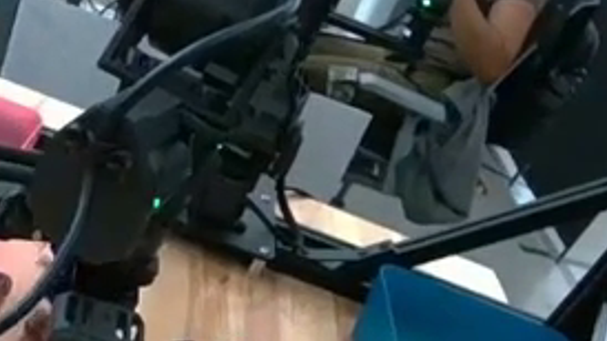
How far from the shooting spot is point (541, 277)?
3182 millimetres

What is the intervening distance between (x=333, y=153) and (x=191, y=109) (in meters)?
1.420

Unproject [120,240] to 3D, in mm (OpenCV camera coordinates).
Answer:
(-84, 32, 324)

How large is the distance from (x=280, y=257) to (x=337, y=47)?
130.5 cm

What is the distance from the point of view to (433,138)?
6.358 ft

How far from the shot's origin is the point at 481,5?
1.817 m

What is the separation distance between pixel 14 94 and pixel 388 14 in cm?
135.6

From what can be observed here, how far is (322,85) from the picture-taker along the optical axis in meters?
1.924

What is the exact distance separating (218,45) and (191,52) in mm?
13

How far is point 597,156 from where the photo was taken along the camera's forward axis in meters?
3.588

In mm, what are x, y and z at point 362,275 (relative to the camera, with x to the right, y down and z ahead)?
(53, 102, 708)

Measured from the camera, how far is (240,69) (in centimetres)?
36.5

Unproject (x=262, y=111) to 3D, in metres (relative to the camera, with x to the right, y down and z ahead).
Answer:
(-0.036, -0.047, 0.603)

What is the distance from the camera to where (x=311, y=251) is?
0.711 m

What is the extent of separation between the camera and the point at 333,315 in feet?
2.219

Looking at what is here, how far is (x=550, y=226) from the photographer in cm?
69.3
